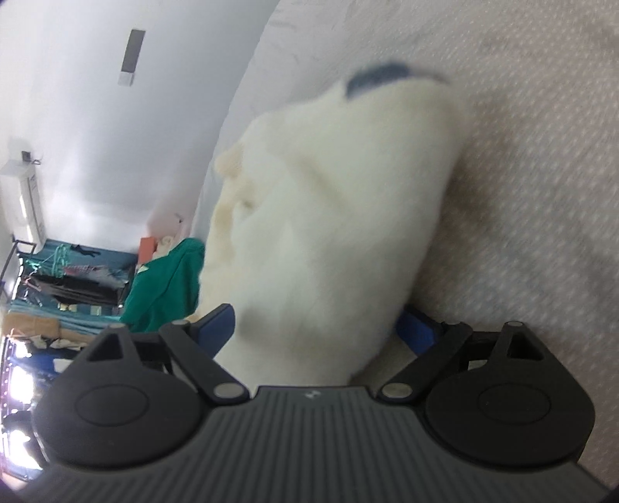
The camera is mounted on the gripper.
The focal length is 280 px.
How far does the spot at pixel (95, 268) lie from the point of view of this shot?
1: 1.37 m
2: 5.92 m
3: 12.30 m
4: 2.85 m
1: 1.37 m
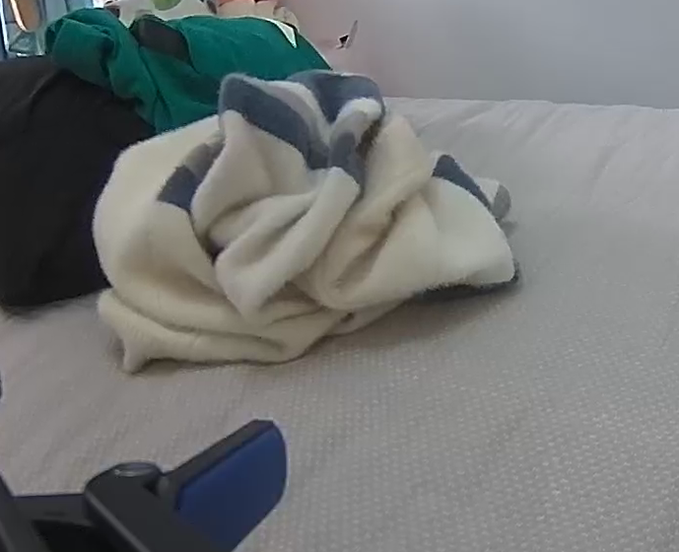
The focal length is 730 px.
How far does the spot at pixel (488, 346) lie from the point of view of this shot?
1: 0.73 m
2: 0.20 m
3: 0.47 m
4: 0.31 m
3: 0.47 m
